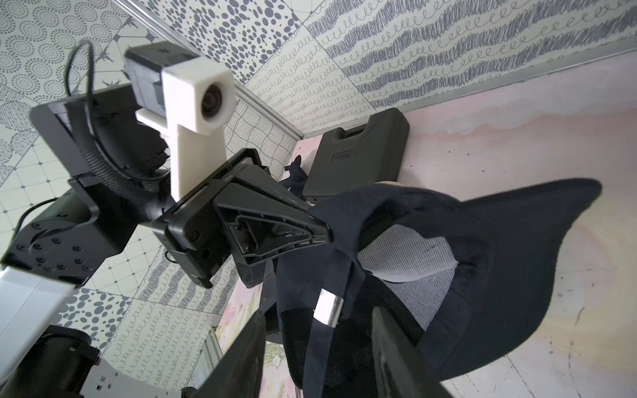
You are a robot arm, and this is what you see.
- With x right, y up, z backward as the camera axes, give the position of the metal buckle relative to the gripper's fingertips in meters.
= [0.010, -0.019, -0.058]
